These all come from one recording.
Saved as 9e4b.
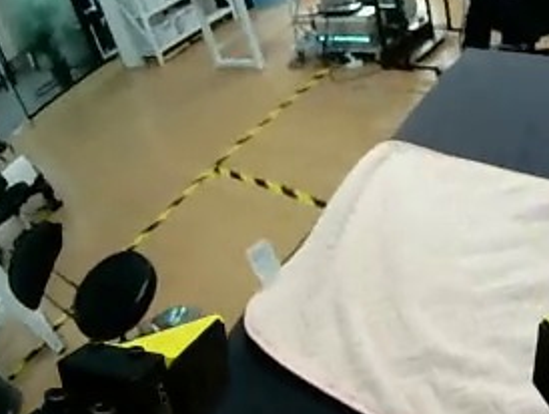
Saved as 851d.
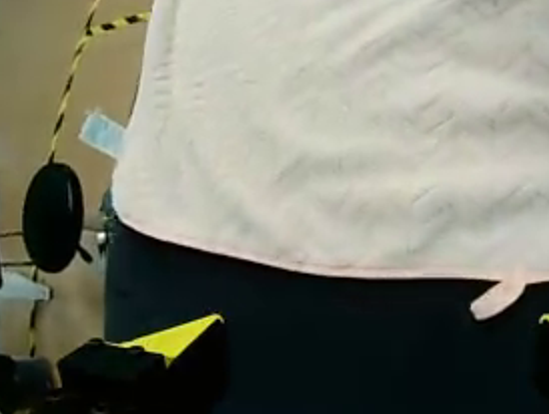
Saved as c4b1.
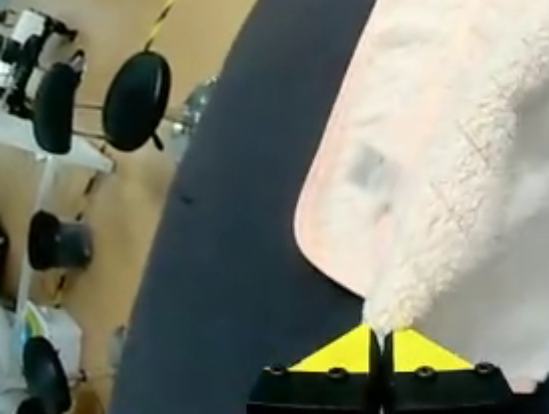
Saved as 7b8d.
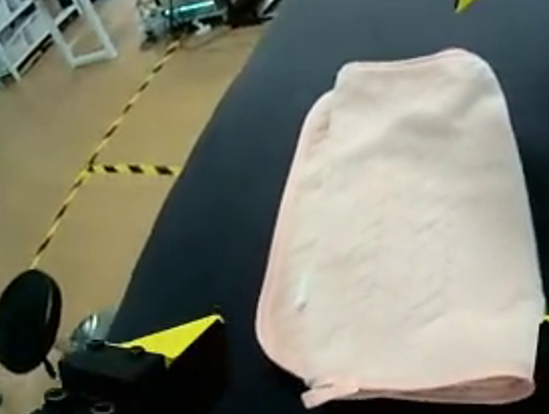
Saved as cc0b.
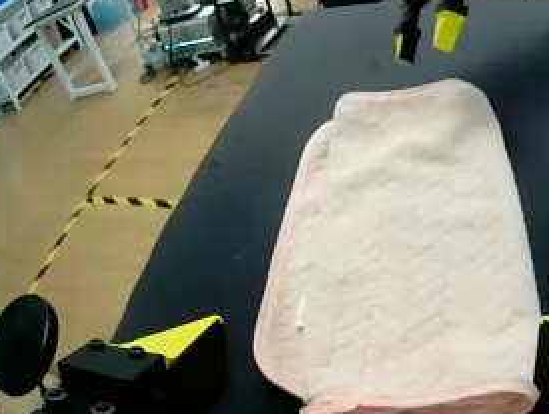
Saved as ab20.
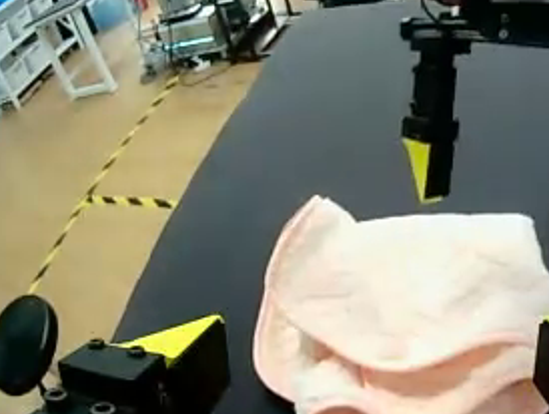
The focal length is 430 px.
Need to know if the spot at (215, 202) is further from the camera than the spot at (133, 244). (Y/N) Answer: N.
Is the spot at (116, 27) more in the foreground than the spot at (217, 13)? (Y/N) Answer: N.
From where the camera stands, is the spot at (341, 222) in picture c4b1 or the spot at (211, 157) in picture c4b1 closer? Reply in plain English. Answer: The spot at (341, 222) in picture c4b1 is in front.
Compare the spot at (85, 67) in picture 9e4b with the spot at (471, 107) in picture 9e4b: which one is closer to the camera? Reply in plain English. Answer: The spot at (471, 107) in picture 9e4b is closer.
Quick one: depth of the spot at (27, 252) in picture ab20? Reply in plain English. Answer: It's about 1.83 metres away.
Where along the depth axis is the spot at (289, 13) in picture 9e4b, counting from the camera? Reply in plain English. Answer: I'd say 3.71 metres.
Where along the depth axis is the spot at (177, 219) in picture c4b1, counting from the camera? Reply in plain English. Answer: It's roughly 0.41 metres from the lens.
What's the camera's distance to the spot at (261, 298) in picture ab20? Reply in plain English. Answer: I'd say 0.36 metres.
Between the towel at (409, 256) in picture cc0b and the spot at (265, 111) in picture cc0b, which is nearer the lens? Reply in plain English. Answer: The closer one is the towel at (409, 256) in picture cc0b.
